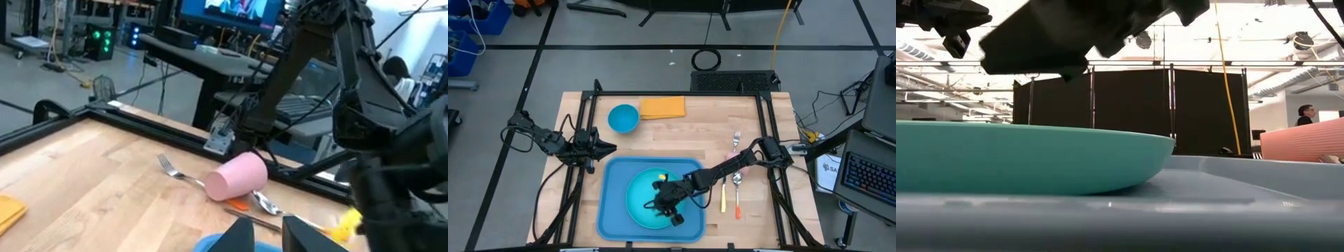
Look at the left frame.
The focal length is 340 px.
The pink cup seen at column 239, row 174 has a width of 6 cm.
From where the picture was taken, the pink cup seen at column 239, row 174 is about 61 cm away.
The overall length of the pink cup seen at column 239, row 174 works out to 12 cm.
